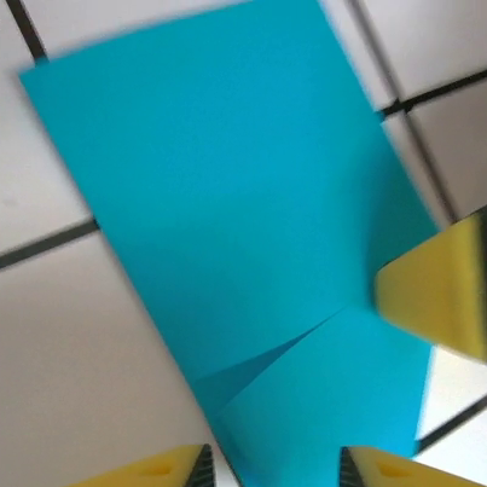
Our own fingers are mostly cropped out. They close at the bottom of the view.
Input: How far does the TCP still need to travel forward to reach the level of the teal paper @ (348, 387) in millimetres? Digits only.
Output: 47
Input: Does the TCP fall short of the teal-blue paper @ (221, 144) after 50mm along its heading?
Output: Yes
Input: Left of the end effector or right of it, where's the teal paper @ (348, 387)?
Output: right
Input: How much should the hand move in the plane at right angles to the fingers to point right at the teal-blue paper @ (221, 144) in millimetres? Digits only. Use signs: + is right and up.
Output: (-16, +49)
